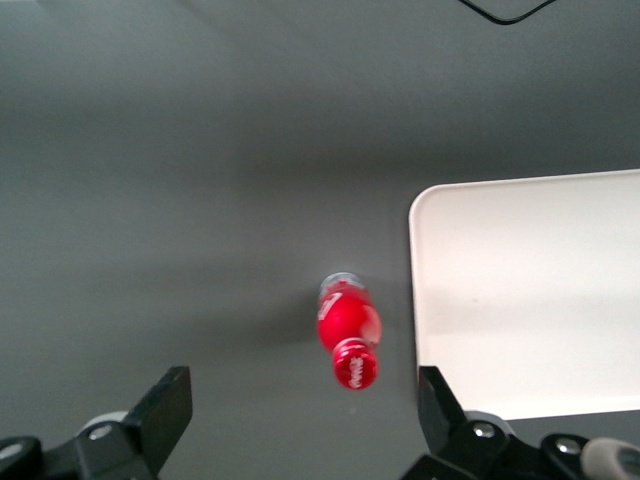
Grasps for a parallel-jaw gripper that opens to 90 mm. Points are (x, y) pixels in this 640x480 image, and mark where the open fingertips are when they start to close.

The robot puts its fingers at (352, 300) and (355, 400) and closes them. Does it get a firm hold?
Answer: Yes

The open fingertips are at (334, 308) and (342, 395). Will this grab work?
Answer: Yes

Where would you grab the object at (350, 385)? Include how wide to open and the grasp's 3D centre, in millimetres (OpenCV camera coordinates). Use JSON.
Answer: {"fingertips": [[317, 358], [387, 344]], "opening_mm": 50, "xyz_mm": [20, 78, 273]}

